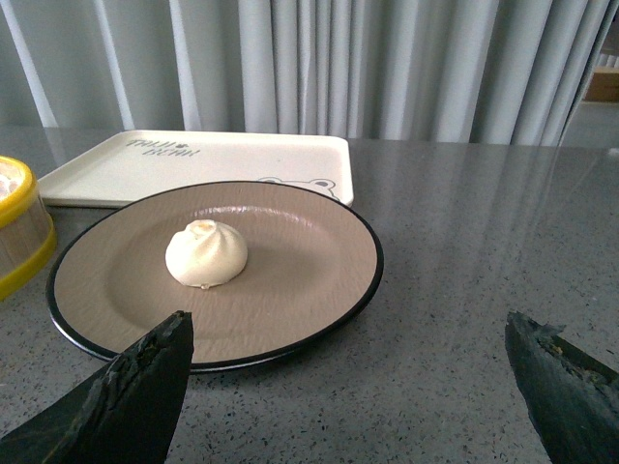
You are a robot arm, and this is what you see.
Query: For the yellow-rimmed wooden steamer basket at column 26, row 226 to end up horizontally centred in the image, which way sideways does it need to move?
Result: right
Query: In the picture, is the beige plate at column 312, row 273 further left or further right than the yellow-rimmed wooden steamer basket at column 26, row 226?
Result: right
